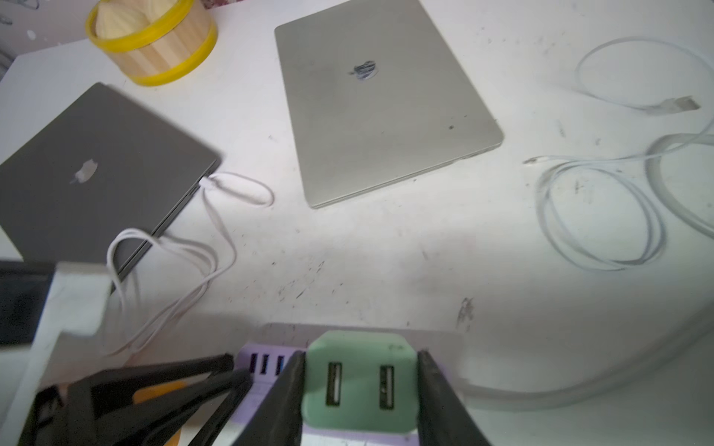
Is the spot at pixel column 271, row 103 or the green charger near column 359, row 389 the nearer one? The green charger near column 359, row 389.
If I drew a straight line from the spot at pixel column 233, row 151 to the green charger near column 359, row 389, how long would it be? Don't use digits. Twelve inches.
Estimate the distance between the camera and the spot at pixel column 450, row 235. Don't use digits. Nine inches.
